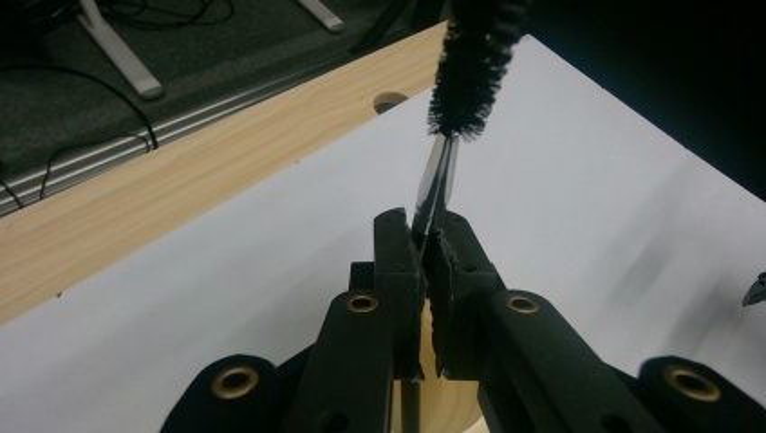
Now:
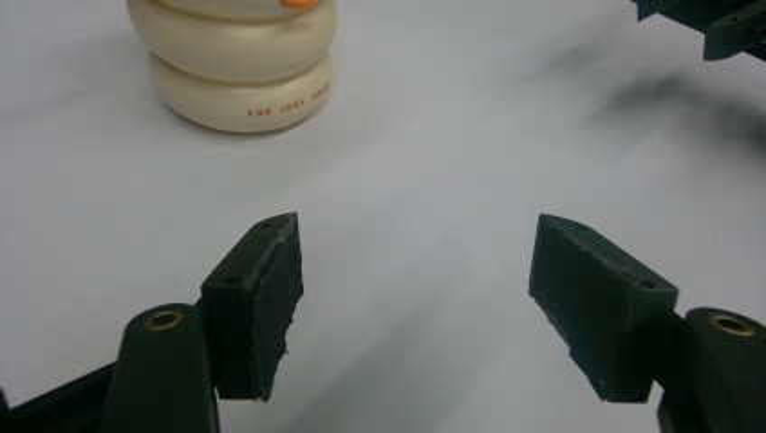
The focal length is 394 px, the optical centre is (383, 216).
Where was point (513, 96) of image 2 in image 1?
[607, 346]
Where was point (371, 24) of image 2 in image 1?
hidden
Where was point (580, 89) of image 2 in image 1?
[666, 320]
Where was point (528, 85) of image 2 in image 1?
[619, 325]
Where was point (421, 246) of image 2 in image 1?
out of view
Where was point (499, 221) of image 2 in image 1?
out of view
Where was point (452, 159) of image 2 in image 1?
out of view
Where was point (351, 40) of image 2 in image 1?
hidden
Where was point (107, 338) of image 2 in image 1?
out of view
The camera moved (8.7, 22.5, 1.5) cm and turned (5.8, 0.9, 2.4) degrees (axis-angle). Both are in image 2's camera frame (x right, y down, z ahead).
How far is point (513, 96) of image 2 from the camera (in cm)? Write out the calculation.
Match in image 1: (607, 346)
Lens distortion: small
Without the rotation = (607, 346) rotated by (-5.8, -0.9, -2.4) degrees = (614, 381)
Disparity in y = 381 − 96 = 285 px
Pixels from centre = 381 − 216 = 165 px
Depth = (focal length × move down − pixels from centre × move ahead) / disparity = (394 × 22.5 − 165 × 1.5) / 285 = (8865 − 247.5) / 285 = 8617.5 / 285 = 30.2 cm
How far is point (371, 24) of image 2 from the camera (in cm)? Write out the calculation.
Match in image 1: hidden, so can't triangulate
Depth by eye ≈ 32.7 cm
